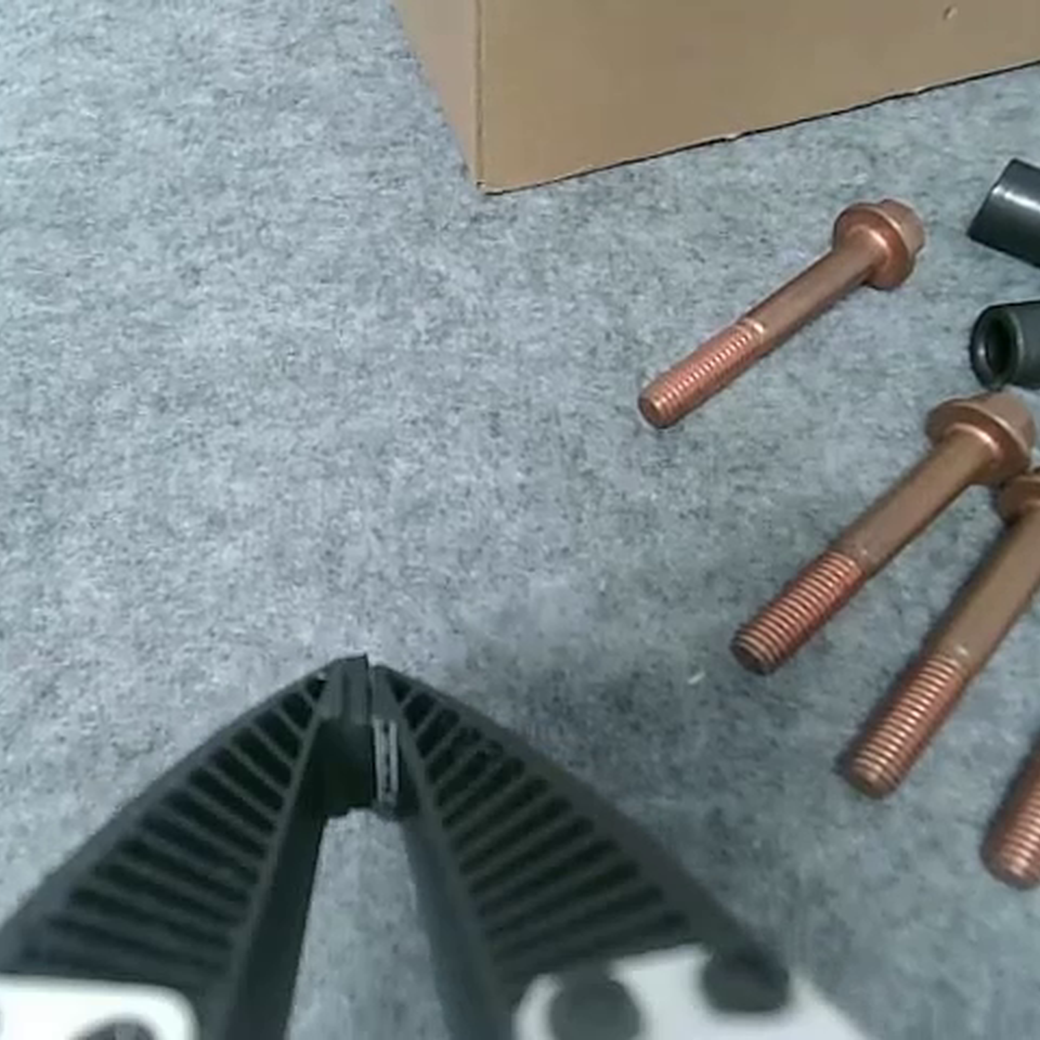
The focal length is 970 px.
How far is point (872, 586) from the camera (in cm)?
19.1
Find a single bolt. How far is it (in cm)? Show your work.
Location: (781, 315)
Opposite edges: (671, 426), (910, 213)
Size in pixels = √((910 − 671)² + (426 − 213)²) = 320 px
Real size ≈ 7.0 cm
Depth = focal length × real size / size in pixels = 970 × 7.0 / 320 = 21.2 cm
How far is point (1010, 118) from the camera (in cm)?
25.0
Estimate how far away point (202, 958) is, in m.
0.08
